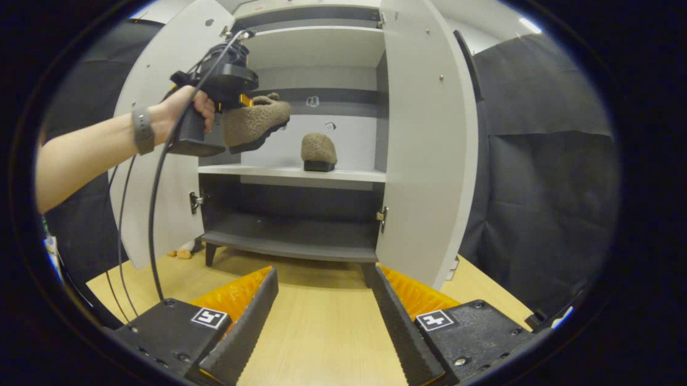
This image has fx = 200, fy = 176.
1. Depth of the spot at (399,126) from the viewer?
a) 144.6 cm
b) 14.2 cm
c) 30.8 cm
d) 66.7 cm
c
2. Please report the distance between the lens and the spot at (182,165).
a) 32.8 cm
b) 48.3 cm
a
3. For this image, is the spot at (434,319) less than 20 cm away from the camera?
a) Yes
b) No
a
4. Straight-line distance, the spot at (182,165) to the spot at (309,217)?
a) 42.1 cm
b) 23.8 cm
a
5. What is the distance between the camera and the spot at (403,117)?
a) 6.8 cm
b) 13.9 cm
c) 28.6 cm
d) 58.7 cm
c
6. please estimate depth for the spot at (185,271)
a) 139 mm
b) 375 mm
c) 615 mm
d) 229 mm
b
